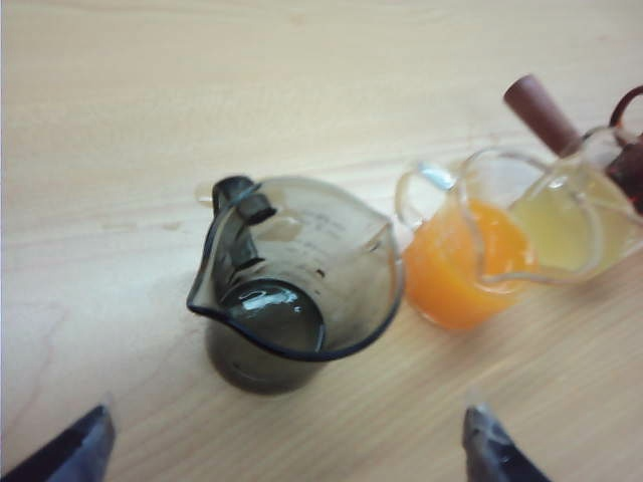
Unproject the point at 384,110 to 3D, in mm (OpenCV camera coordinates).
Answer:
(31, -76, 265)

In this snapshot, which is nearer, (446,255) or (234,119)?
(446,255)

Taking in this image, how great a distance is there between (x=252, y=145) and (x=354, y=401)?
0.127 metres

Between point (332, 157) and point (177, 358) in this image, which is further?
point (332, 157)

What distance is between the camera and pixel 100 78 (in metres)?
0.214

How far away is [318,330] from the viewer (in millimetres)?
186

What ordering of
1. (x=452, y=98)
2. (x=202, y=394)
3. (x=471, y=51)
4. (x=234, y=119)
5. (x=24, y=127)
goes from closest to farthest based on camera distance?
(x=202, y=394), (x=24, y=127), (x=234, y=119), (x=452, y=98), (x=471, y=51)

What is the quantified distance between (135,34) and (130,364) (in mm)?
169

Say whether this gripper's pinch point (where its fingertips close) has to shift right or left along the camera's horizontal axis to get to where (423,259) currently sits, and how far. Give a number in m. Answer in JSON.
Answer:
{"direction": "right", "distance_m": 0.048}

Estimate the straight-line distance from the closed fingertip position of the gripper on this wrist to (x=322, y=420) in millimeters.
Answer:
81

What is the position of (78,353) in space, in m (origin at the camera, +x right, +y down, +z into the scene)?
(-0.086, 0.038, 0.156)

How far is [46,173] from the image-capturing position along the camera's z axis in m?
0.184

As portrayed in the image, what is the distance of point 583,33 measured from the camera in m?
0.392

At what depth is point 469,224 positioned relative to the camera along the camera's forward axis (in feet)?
0.546

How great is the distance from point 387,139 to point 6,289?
0.188 m

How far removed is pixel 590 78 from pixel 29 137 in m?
0.377

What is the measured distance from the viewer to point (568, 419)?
0.203 meters

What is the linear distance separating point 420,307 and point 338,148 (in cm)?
9.5

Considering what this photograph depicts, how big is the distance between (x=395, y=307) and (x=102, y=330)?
10.5 cm

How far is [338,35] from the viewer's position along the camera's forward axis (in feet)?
0.936

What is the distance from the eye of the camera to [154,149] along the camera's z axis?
0.671 feet

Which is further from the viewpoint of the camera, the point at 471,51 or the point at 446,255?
the point at 471,51

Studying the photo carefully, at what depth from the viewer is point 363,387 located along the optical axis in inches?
7.15

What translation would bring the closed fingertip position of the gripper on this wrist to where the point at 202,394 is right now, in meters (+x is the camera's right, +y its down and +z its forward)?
(-0.036, 0.016, 0.067)

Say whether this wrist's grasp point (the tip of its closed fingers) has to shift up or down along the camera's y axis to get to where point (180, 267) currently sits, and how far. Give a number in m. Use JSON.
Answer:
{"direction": "up", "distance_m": 0.028}

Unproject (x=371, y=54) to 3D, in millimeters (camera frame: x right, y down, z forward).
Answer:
(26, -118, 287)

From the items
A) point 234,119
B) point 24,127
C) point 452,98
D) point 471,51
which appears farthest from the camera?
point 471,51
